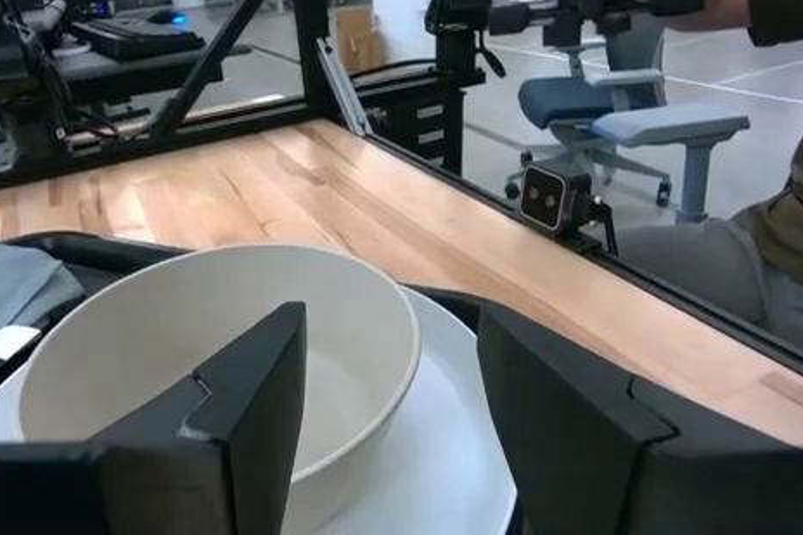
How far the fingers are from the bowl near (135,338)? A rough figure will do.
9in

Say the move that gets the fingers lined up with the plate near (438,490). A rough figure will do.
right by 1in; down by 6in

How far in front of the tool tip does the plate near (438,490) sit along the approach axis, ignoring sideways offset? A rough figure will do.
4in

